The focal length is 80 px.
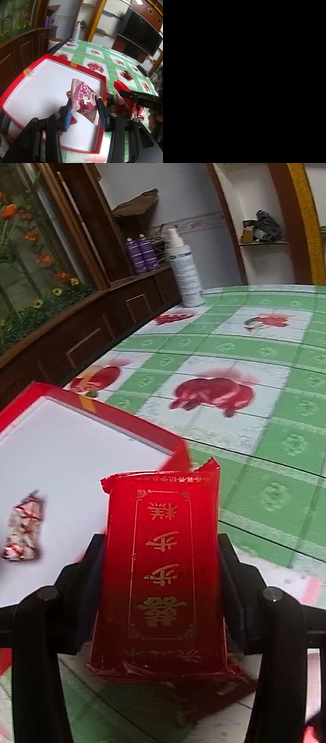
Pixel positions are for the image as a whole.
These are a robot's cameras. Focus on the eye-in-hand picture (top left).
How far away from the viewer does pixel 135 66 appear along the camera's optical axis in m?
0.61

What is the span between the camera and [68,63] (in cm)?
29.1

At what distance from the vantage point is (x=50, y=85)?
0.22 meters

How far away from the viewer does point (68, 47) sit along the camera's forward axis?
462mm

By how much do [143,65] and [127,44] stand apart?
35.21 inches

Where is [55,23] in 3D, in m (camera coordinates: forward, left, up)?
(1.249, 0.575, 1.232)

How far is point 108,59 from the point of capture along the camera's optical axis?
0.50m

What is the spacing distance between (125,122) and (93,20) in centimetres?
158.8

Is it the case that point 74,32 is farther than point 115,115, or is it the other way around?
point 74,32

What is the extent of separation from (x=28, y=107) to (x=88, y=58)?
0.38 metres

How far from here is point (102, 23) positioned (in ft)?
3.87

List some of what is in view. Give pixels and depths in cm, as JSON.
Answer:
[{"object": "pink snack packet", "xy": [82, 99], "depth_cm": 10.6}, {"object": "red tray", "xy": [20, 80], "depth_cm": 18.1}, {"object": "dark remote", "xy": [142, 70], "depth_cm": 54.8}]

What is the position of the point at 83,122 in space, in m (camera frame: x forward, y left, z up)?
(0.173, -0.003, -0.100)

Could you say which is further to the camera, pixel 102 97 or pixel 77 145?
pixel 102 97

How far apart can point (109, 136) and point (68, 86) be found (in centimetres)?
19.0

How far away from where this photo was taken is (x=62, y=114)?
7.8 centimetres

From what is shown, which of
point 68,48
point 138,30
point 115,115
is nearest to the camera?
point 115,115

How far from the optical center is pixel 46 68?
26.2 centimetres
